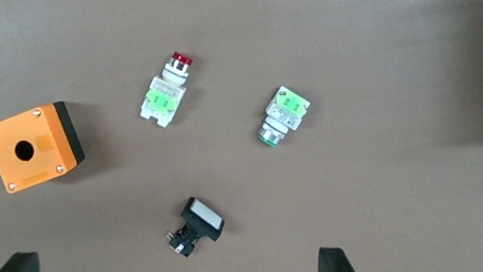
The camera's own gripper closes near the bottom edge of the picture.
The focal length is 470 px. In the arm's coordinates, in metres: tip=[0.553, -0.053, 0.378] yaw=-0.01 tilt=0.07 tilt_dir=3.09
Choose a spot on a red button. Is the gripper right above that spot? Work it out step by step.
Red button: pixel (166, 92)
Where the gripper would land: (226, 107)
Error right in the picture ~ -0.065 m
Error up in the picture ~ 0.021 m
Picture right, in the arm's axes = (cos(yaw), sin(yaw)) = (cos(-0.01), sin(-0.01)) = (1.000, -0.010)
Picture up, in the arm's axes = (-sin(yaw), cos(yaw)) = (0.010, 1.000)
Move = error right * picture right + error up * picture up = -0.065 * (1.000, -0.010) + 0.021 * (0.010, 1.000) = (-0.065, 0.022) m
New position = tip + move = (0.553, -0.053) + (-0.065, 0.022) = (0.488, -0.031) m
Length of the move = sqrt((-0.065)**2 + 0.022**2) = 0.069 m
Lined up (within 0.02 m)? 0.069 >= 0.02, so no
